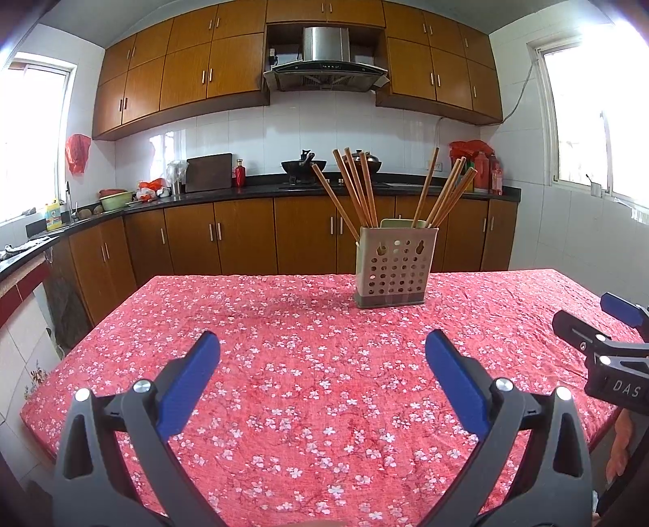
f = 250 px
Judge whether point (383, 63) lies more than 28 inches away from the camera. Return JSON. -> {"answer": true}
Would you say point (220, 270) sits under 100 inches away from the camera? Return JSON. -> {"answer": true}
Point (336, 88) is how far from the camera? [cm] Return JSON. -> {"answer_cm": 161.7}
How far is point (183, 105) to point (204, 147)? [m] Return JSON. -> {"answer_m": 0.455}
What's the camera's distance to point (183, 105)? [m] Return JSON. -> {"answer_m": 1.289}
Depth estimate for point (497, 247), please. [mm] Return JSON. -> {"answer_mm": 1631}
